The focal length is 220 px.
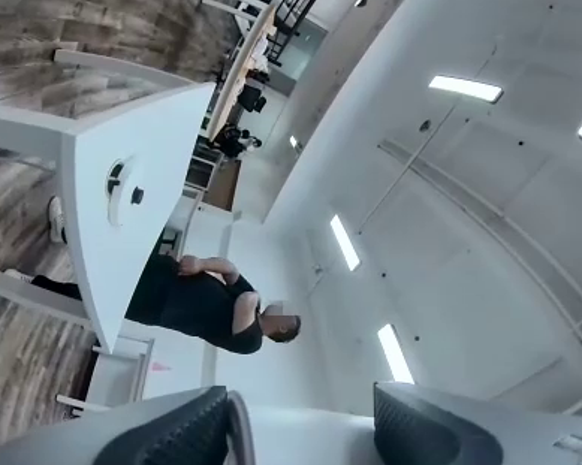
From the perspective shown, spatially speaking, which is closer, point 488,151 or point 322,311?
point 488,151

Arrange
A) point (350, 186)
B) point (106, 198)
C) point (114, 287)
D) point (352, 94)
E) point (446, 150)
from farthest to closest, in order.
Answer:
1. point (350, 186)
2. point (352, 94)
3. point (446, 150)
4. point (114, 287)
5. point (106, 198)

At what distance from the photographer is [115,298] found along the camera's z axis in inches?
17.55

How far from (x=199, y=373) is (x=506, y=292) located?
3.253 meters

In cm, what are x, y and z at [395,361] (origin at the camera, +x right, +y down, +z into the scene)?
(92.9, 110.0, 164.9)

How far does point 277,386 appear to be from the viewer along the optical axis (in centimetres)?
232.6

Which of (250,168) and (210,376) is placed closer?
(210,376)

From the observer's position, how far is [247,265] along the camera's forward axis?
3.817 metres

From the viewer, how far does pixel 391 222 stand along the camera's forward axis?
10.564 ft

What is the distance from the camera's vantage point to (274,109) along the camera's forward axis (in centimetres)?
653.9

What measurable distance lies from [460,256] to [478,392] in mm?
1392

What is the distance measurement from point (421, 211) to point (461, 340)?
5.638 feet

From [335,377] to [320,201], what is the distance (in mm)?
3315

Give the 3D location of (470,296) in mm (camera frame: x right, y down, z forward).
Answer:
(1787, 567, 1812)

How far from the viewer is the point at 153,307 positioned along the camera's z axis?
893 millimetres

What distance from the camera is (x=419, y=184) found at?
2893mm

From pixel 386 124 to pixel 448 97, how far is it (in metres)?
1.164

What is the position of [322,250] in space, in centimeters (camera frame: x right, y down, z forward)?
(62.3, 34.7, 444.9)

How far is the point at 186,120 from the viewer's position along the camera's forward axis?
0.654 meters

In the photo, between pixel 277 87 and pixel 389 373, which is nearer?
pixel 389 373

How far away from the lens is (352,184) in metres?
4.405

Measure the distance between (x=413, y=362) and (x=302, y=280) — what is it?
250.2cm

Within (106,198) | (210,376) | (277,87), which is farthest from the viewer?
(277,87)
